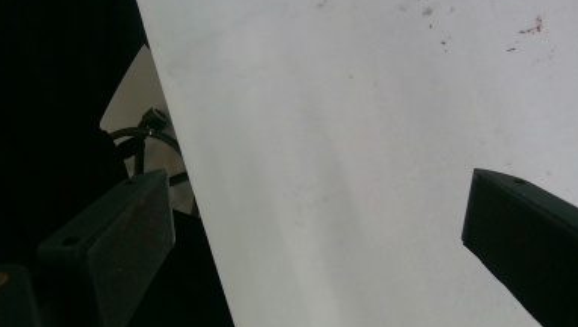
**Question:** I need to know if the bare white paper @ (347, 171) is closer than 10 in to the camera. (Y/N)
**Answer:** Y

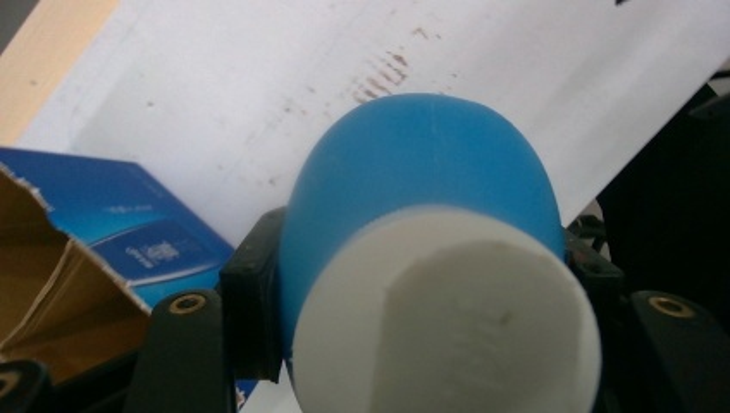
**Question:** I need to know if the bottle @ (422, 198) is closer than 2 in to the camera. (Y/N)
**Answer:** N

